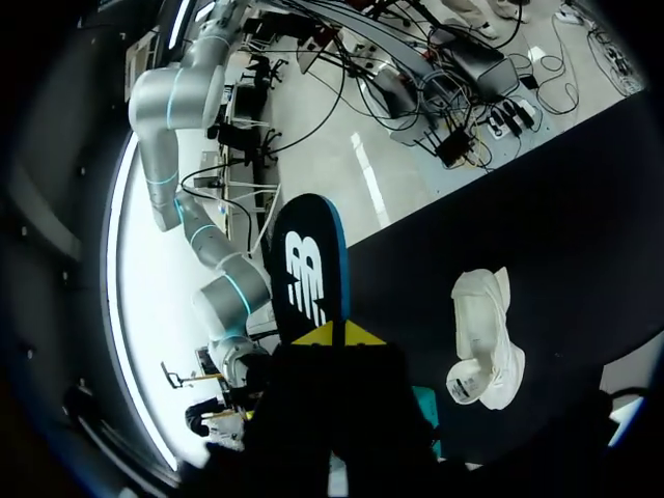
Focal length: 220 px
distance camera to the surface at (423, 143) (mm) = 1017
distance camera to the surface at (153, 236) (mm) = 2244
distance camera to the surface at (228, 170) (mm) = 2757
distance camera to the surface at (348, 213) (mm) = 1799
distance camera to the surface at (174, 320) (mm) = 2122
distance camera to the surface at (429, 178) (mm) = 1077
